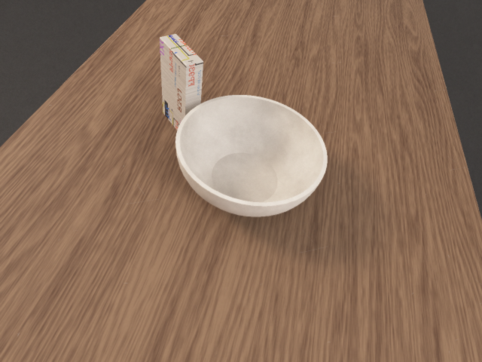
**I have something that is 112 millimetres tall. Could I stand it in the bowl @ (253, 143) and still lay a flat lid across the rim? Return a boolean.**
False

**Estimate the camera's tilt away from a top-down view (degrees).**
40

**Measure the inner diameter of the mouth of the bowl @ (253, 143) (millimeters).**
146

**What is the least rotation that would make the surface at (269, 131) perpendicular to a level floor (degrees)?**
38

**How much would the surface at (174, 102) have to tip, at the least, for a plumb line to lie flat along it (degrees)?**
0

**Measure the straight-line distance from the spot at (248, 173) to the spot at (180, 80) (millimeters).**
126

